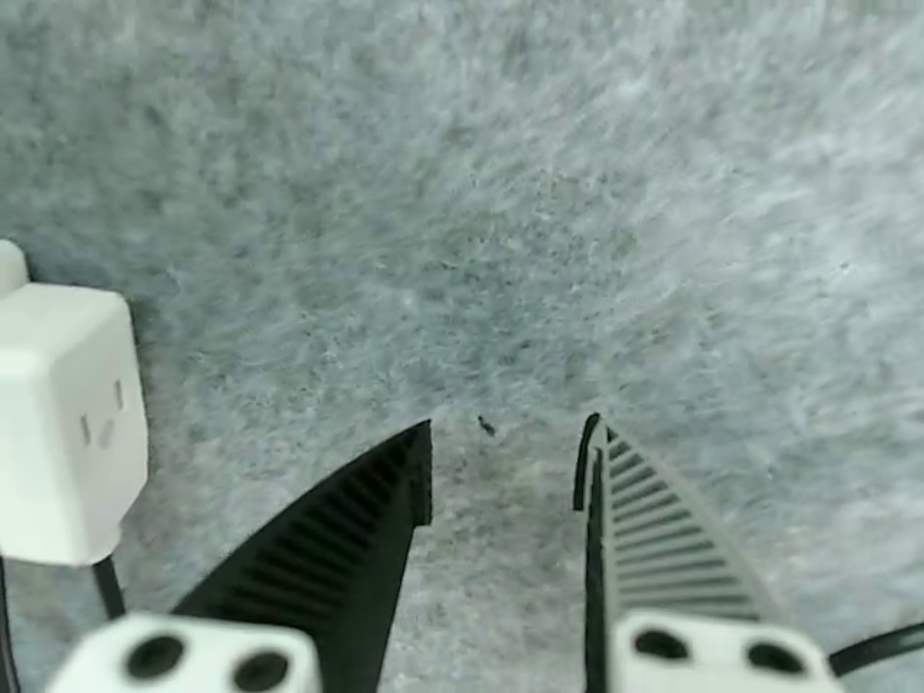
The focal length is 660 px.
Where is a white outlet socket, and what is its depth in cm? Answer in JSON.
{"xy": [65, 417], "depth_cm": 11.0}
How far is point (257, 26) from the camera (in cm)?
10.7
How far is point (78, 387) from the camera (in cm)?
11.2
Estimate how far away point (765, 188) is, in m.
0.114
